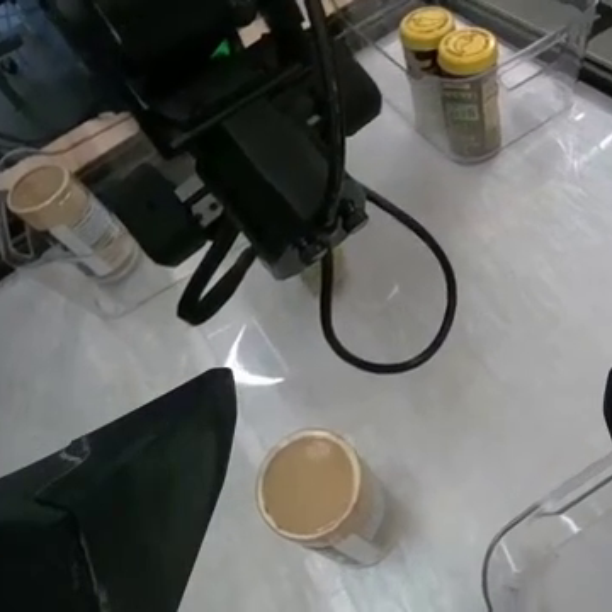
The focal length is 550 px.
**what depth is the tan-lidded spice jar located at (318, 487) at
(Unit: inches)**
11.5 in

**the move, not forward, that aims the claw at the olive-labelled jar located at (464, 50)? (Unit: inches)**
Right 2.2 in / up 3.7 in

**How far in front of the tool tip does the olive-labelled jar located at (464, 50) sit along the gripper's pointing direction, ignoring sideways offset? (Unit: inches)**
15.8 in

**Figure out whether the tan-lidded spice jar located at (318, 487) lies left or right of the hand.**
Left

